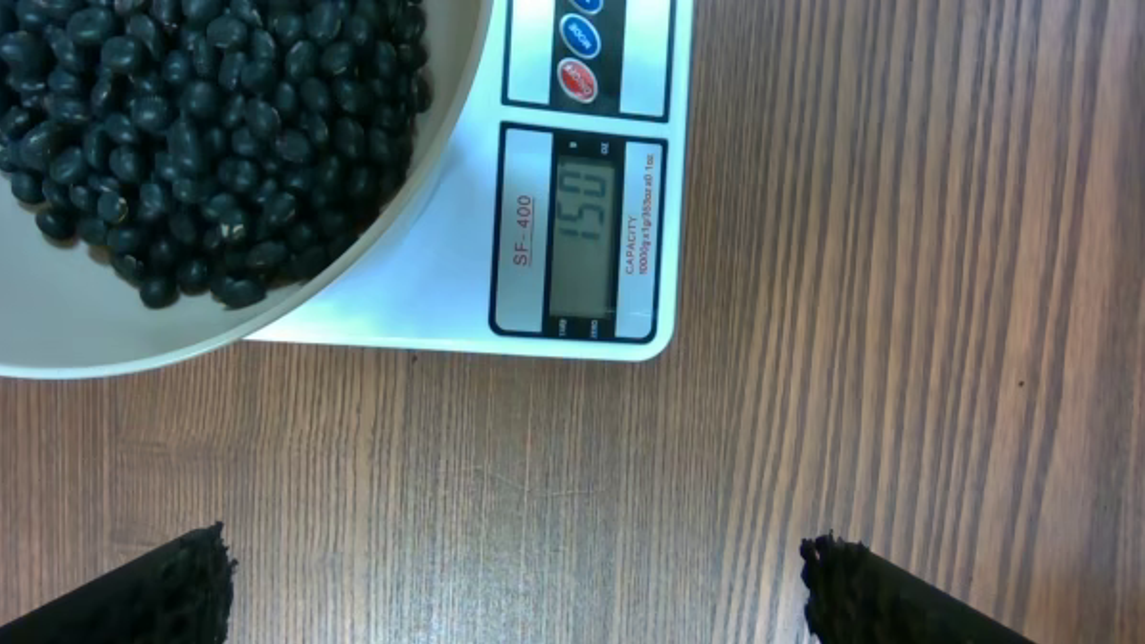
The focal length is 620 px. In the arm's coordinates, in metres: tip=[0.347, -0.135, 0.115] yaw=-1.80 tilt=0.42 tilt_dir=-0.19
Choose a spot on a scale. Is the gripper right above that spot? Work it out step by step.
Scale: pixel (529, 267)
Spot straight below the gripper: (536, 431)
Gap right in the image ≈ -0.003 m
Gap up in the image ≈ 0.056 m
Image right, in the arm's axes = (cos(yaw), sin(yaw)) = (cos(-1.80), sin(-1.80)) = (-0.227, -0.974)
Image up, in the arm's axes = (-sin(yaw), cos(yaw)) = (0.974, -0.227)
Move = gap right · image right + gap up · image up = -0.003 · (-0.227, -0.974) + 0.056 · (0.974, -0.227) = (0.055, -0.010) m
New position = tip + move = (0.347, -0.135) + (0.055, -0.010) = (0.402, -0.145) m
Distance to move = √(0.055² + (-0.010)²) = 0.056 m
Lined up (within 0.02 m)? 0.056 ≥ 0.02, so no
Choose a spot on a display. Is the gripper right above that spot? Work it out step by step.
Display: pixel (581, 284)
Spot straight below the gripper: (536, 431)
Gap right in the image ≈ 0.014 m
Gap up in the image ≈ 0.050 m
Image right, in the arm's axes = (cos(yaw), sin(yaw)) = (cos(-1.80), sin(-1.80)) = (-0.227, -0.974)
Image up, in the arm's axes = (-sin(yaw), cos(yaw)) = (0.974, -0.227)
Move = gap right · image right + gap up · image up = 0.014 · (-0.227, -0.974) + 0.050 · (0.974, -0.227) = (0.046, -0.025) m
New position = tip + move = (0.347, -0.135) + (0.046, -0.025) = (0.393, -0.160) m
Distance to move = √(0.046² + (-0.025)²) = 0.052 m
Lined up (within 0.02 m)? 0.052 ≥ 0.02, so no
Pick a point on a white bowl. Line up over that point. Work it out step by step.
White bowl: pixel (31, 315)
Spot straight below the gripper: (536, 431)
Gap right in the image ≈ -0.119 m
Gap up in the image ≈ 0.038 m
Image right, in the arm's axes = (cos(yaw), sin(yaw)) = (cos(-1.80), sin(-1.80)) = (-0.227, -0.974)
Image up, in the arm's axes = (-sin(yaw), cos(yaw)) = (0.974, -0.227)
Move = gap right · image right + gap up · image up = -0.119 · (-0.227, -0.974) + 0.038 · (0.974, -0.227) = (0.064, 0.107) m
New position = tip + move = (0.347, -0.135) + (0.064, 0.107) = (0.411, -0.028) m
Distance to move = √(0.064² + 0.107²) = 0.125 m
Lined up already (within 0.02 m)? 0.125 ≥ 0.02, so no
